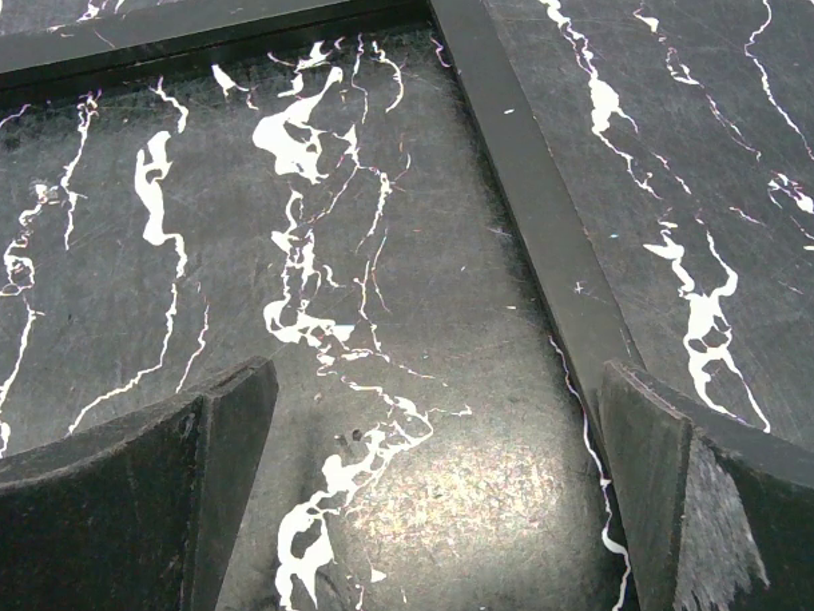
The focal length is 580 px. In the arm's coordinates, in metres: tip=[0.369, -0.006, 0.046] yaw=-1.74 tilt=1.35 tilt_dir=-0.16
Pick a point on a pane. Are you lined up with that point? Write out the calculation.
Pane: pixel (193, 222)
Where the gripper would land, going straight down: (440, 411)
Error right in the picture ≈ -0.091 m
Error up in the picture ≈ 0.071 m
Picture right, in the arm's axes = (cos(yaw), sin(yaw)) = (cos(-1.74), sin(-1.74)) = (-0.168, -0.986)
Picture up, in the arm's axes = (-sin(yaw), cos(yaw)) = (0.986, -0.168)
Move = error right × picture right + error up × picture up = -0.091 × (-0.168, -0.986) + 0.071 × (0.986, -0.168) = (0.085, 0.078) m
Goal = tip + move = (0.369, -0.006) + (0.085, 0.078) = (0.454, 0.072) m
Distance to move = √(0.085² + 0.078²) = 0.115 m
Lined up (within 0.02 m)? 0.115 ≥ 0.02, so no
